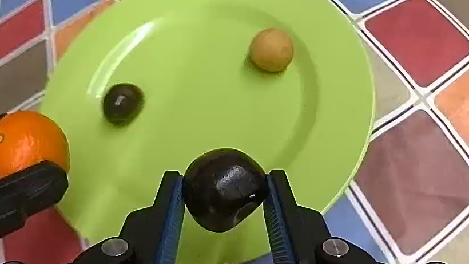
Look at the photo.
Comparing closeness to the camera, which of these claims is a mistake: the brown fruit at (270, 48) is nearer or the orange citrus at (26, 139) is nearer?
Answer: the brown fruit is nearer
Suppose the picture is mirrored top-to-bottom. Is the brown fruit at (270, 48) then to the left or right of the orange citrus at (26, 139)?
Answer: right
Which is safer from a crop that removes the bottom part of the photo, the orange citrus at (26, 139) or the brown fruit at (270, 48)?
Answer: the brown fruit
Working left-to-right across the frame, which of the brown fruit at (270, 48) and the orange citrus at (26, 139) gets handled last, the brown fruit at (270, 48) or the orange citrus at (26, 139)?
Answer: the brown fruit
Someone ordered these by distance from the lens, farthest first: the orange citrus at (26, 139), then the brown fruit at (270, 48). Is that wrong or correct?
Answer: wrong
